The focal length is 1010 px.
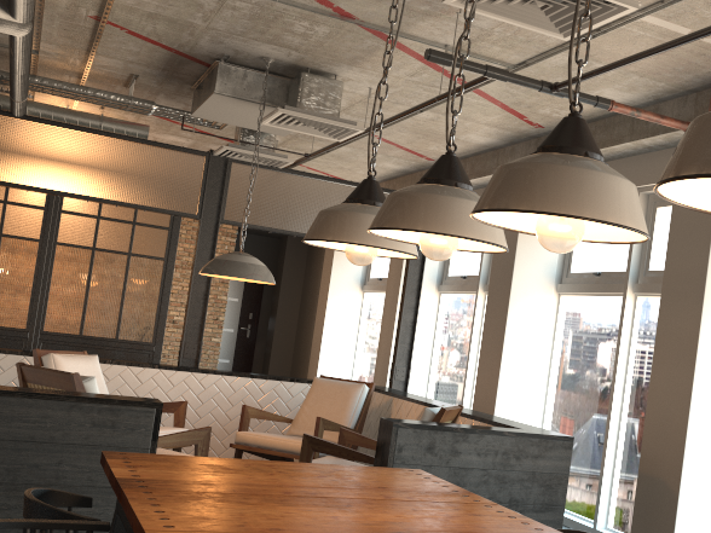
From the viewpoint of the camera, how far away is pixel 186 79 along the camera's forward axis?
8.55 m

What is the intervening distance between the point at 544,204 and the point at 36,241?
29.7ft

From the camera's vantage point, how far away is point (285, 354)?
1635cm

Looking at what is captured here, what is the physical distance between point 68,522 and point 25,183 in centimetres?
684

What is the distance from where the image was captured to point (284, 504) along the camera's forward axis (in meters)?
2.95

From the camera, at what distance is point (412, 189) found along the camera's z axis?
253cm

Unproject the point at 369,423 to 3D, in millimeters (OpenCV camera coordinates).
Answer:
(140, 1391, 9073)

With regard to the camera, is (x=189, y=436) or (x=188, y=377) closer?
(x=189, y=436)

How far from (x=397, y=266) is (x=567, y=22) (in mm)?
7033

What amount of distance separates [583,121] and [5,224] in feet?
29.5

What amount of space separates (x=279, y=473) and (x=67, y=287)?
7217mm

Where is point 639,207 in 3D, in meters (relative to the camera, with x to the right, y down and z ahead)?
(0.54, -0.12, 1.89)

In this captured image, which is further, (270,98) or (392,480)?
(270,98)

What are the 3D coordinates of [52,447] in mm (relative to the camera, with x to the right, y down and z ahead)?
(-1386, 871, 5227)

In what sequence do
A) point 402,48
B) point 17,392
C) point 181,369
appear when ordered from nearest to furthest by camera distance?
point 17,392, point 402,48, point 181,369

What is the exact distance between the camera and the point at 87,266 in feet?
34.2

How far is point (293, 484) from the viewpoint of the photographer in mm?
3342

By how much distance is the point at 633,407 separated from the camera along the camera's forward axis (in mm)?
7119

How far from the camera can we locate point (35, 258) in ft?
33.8

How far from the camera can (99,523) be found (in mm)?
2864

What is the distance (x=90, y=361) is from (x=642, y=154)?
4286 mm

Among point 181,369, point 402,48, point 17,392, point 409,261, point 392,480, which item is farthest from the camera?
point 409,261

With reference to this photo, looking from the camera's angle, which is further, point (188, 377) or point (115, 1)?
point (188, 377)
